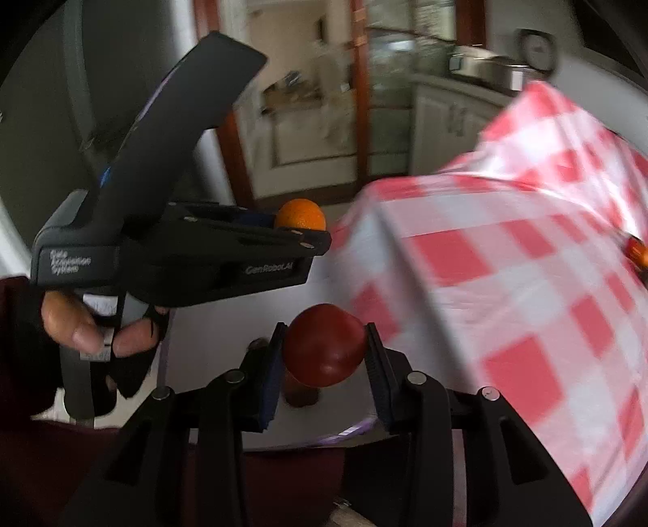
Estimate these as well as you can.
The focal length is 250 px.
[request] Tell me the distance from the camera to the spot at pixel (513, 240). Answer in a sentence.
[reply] I'd estimate 19.1 cm.
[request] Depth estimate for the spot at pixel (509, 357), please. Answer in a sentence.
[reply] The camera is 11.8 cm from the spot at pixel (509, 357).
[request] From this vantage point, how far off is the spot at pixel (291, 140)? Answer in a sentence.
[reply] I'd estimate 256.1 cm.
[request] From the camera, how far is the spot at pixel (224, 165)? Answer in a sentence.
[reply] It's roughly 122.0 cm from the lens.
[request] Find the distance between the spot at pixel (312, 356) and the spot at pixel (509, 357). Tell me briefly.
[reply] About 12.4 cm.
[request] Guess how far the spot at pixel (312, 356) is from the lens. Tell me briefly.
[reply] Close to 10.1 cm.
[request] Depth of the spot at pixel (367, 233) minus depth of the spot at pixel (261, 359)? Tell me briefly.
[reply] By about 14.1 cm.
